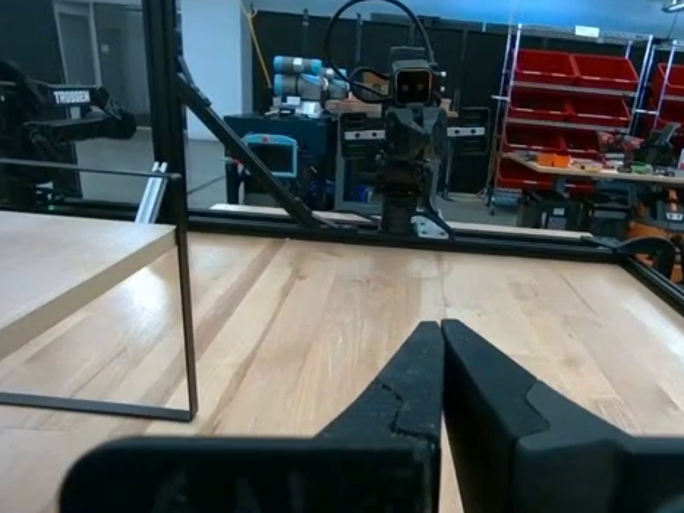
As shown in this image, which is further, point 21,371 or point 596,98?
point 596,98

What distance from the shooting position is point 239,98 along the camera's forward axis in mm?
4880

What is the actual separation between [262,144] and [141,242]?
8.399 feet

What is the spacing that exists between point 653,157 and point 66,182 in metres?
3.498

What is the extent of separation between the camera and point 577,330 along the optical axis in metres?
0.504

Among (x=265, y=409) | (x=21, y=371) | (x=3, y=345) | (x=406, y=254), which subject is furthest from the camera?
(x=406, y=254)

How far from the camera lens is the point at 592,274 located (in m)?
0.668

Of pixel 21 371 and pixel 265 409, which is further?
pixel 21 371

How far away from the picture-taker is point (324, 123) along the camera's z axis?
2759 millimetres

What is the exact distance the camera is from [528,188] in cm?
322.8

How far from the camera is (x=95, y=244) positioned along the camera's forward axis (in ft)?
0.879

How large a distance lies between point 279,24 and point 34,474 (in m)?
4.954

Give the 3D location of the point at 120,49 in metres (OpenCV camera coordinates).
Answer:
(-2.147, -2.028, 4.852)

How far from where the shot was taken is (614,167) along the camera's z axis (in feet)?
9.644

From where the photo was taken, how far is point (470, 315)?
0.532 meters

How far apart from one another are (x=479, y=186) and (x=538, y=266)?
436.5cm

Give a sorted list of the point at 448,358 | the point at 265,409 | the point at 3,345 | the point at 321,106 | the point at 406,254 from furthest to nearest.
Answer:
the point at 321,106 → the point at 406,254 → the point at 265,409 → the point at 3,345 → the point at 448,358

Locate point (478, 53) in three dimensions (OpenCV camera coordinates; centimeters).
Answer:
(129.1, -192.0, 437.8)

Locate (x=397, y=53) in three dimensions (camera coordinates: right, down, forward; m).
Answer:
(0.075, -0.271, 0.629)

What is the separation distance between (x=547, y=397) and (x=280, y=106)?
3007mm

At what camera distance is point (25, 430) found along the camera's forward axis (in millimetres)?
345

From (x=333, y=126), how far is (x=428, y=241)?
2.187 m

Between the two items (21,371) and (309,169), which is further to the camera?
(309,169)
